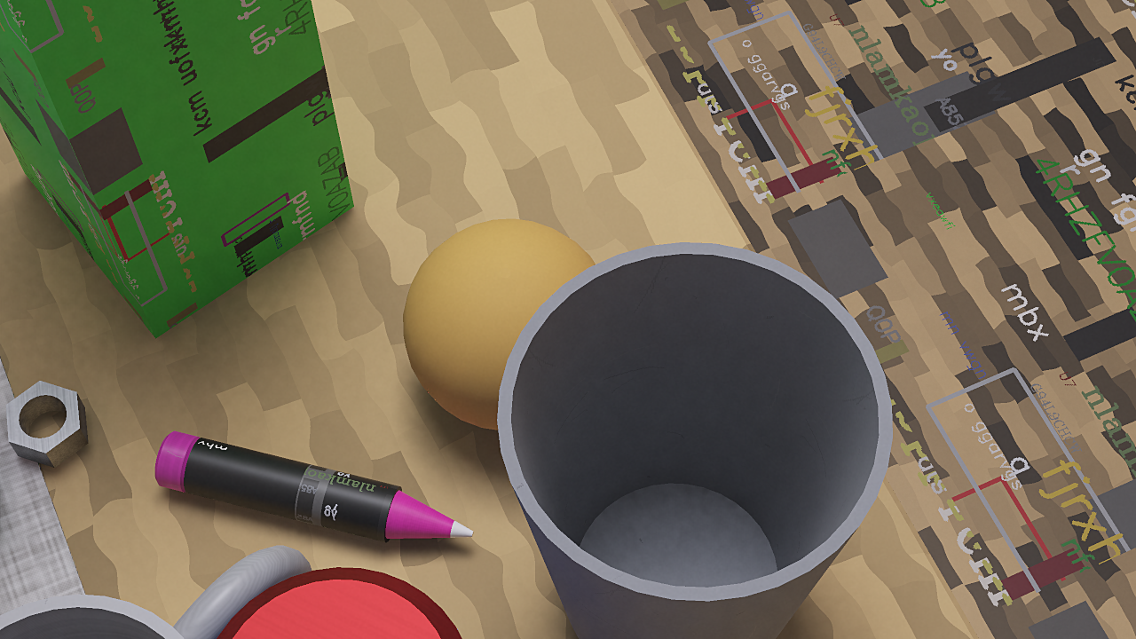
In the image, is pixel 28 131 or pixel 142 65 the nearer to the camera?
pixel 142 65

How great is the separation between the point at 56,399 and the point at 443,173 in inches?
5.12

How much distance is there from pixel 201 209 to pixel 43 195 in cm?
7.7

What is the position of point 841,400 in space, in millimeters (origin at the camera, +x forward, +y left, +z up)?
(439, -63, -19)

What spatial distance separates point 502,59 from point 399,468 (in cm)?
13.9

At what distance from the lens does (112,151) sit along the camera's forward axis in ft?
1.54

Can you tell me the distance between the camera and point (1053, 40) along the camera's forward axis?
4.982 ft

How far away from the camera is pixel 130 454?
0.53 metres

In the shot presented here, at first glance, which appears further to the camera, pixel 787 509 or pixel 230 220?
pixel 230 220

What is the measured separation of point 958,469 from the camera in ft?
4.42

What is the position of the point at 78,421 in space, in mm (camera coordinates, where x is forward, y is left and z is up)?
(520, 133, -28)

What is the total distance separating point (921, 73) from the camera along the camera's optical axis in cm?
150.5

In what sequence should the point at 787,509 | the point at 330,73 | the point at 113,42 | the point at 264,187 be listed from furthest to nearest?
1. the point at 330,73
2. the point at 264,187
3. the point at 787,509
4. the point at 113,42

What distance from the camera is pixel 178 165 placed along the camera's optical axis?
491 millimetres

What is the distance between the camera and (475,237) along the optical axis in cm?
50.0

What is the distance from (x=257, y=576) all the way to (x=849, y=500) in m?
0.14

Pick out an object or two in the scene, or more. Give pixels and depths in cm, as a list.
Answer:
- marker (297, 491): 50.7 cm

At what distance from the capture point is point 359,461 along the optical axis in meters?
0.53
